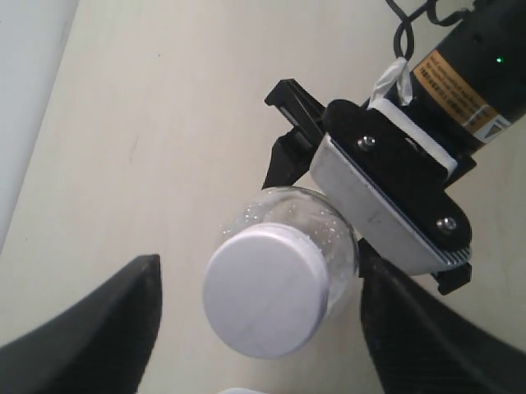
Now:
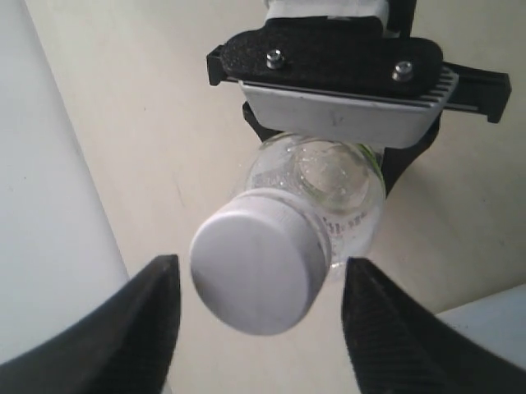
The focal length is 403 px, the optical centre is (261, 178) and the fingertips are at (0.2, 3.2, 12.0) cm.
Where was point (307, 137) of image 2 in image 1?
[333, 210]
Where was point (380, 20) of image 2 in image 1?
[447, 175]
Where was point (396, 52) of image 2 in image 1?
[447, 207]
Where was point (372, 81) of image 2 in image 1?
[421, 215]
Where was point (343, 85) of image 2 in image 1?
[400, 202]
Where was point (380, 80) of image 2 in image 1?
[427, 218]
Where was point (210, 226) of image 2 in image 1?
[249, 240]
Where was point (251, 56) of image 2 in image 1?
[350, 126]
